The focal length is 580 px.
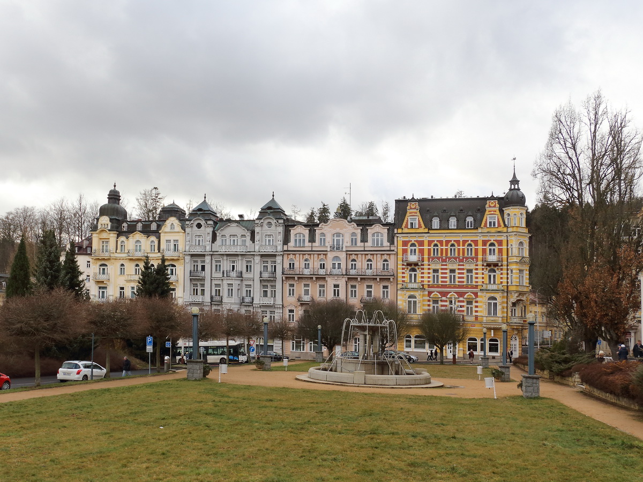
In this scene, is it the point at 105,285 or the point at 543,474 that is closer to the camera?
the point at 543,474

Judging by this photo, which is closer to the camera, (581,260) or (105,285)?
(581,260)

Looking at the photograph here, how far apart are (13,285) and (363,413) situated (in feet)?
119

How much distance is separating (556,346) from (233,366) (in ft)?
76.0

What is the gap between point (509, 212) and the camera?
60.4m

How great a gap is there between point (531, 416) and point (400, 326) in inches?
1412

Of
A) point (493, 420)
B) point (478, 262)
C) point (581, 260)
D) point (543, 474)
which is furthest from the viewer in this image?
point (478, 262)

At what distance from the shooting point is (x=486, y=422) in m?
17.9

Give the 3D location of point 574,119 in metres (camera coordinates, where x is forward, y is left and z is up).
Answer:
(40.09, -17.48, 8.38)

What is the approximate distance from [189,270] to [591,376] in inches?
1984

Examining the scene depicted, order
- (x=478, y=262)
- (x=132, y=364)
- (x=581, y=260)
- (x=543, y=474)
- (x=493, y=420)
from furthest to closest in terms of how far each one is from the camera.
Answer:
(x=478, y=262) > (x=132, y=364) > (x=581, y=260) > (x=493, y=420) > (x=543, y=474)

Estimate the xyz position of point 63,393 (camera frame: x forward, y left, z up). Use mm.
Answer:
(24281, 10785, -6372)

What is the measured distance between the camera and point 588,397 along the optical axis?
2595 centimetres

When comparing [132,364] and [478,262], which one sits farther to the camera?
[478,262]

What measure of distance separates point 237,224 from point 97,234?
697 inches

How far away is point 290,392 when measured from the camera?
24.0 meters

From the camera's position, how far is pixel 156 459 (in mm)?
12664

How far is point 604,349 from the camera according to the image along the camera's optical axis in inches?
2483

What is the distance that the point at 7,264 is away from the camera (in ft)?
259

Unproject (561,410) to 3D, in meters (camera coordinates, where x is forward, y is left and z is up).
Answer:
(21.06, -8.71, -6.15)

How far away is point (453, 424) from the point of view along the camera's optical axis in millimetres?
17297

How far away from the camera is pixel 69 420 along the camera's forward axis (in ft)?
56.9

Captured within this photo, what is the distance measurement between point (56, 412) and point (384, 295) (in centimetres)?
4779
